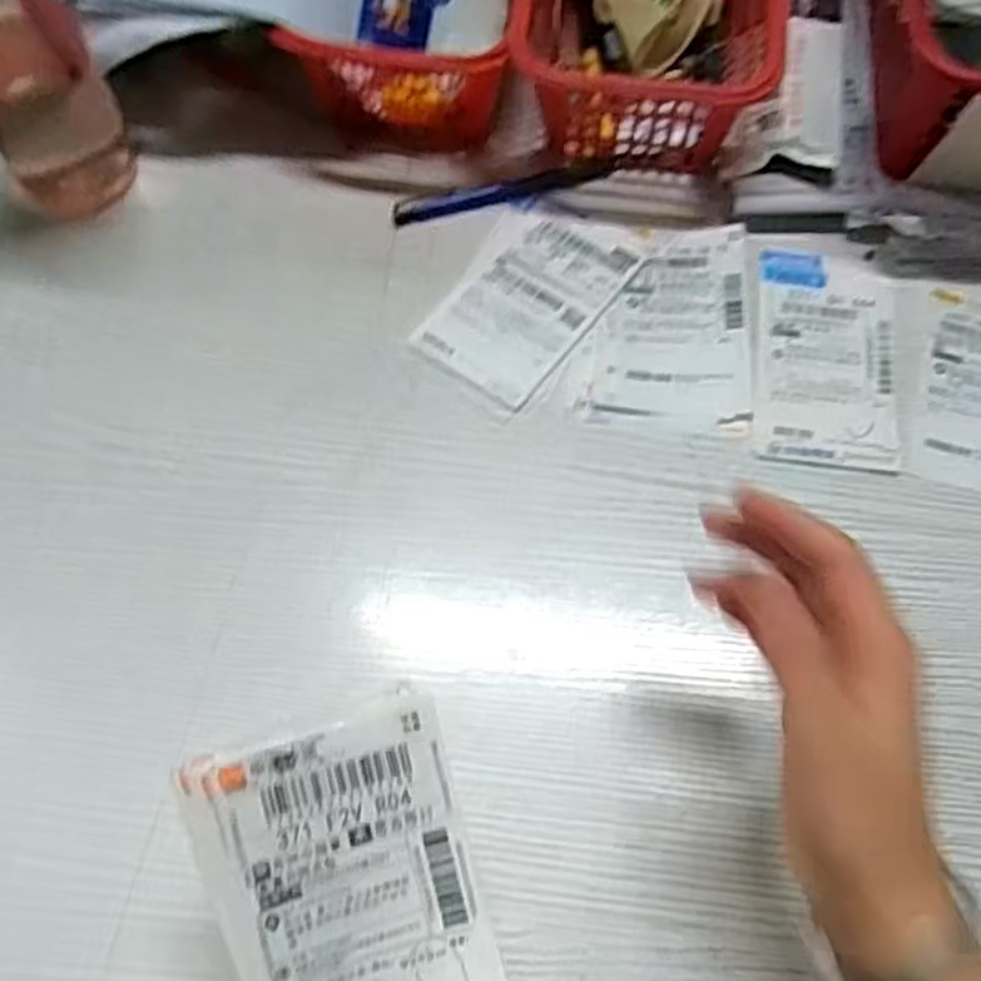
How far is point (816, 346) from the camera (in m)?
0.495
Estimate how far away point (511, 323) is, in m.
0.503
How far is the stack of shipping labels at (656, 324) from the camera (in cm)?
49.8
